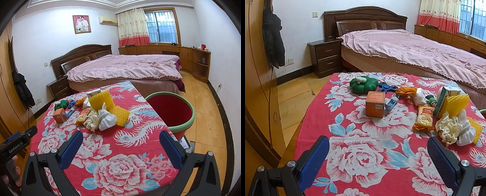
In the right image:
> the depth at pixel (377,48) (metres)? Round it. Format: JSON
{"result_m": 1.29}
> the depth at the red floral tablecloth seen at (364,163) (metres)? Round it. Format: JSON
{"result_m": 0.21}
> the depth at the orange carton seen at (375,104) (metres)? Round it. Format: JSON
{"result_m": 0.29}
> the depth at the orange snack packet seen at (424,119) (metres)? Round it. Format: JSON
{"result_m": 0.27}
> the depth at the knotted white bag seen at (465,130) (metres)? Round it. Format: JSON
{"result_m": 0.20}
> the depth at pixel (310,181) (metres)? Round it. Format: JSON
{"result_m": 0.07}
